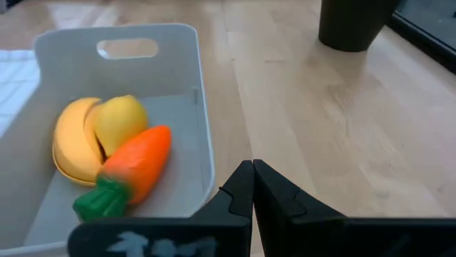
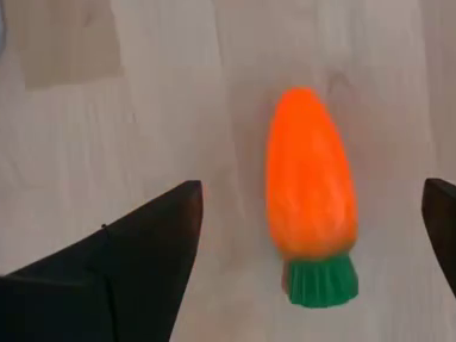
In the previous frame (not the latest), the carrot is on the left.
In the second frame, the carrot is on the right.
